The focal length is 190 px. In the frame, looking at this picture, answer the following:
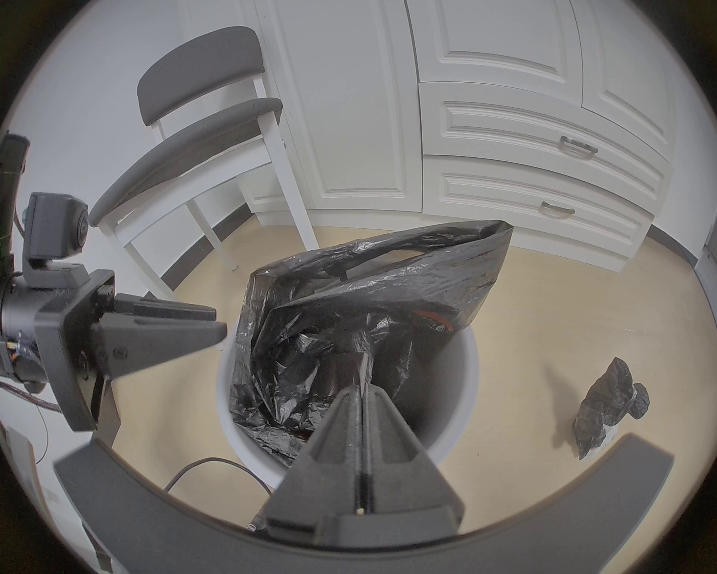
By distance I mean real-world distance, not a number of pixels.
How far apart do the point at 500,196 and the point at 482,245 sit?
0.518m

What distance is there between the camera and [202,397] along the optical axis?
1.186ft

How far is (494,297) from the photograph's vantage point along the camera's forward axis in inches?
16.52

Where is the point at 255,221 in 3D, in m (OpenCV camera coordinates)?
(-0.586, -0.374, 0.984)

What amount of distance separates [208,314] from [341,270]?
0.093 meters

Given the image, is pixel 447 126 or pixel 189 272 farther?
pixel 189 272

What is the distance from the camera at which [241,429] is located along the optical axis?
0.103 meters

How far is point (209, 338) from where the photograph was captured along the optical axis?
0.324 feet

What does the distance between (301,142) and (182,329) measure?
0.658m

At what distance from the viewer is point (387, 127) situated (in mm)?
414

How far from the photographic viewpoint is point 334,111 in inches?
16.56

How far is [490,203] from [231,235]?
1180 mm

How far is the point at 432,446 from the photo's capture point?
93 mm

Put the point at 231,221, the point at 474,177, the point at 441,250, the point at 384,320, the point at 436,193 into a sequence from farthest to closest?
1. the point at 231,221
2. the point at 436,193
3. the point at 474,177
4. the point at 384,320
5. the point at 441,250

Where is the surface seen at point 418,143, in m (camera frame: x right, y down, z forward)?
(0.153, -0.371, 0.419)

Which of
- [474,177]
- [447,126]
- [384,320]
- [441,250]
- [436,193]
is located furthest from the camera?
[436,193]

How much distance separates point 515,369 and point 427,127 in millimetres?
576

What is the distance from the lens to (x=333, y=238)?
0.702 meters

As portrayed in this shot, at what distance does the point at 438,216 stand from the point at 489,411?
53.0 centimetres

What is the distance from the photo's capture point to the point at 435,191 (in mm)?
501

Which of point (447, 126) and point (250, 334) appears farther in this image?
point (447, 126)

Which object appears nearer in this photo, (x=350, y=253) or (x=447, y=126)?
(x=350, y=253)

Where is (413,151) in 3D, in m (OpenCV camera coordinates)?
(0.145, -0.360, 0.439)
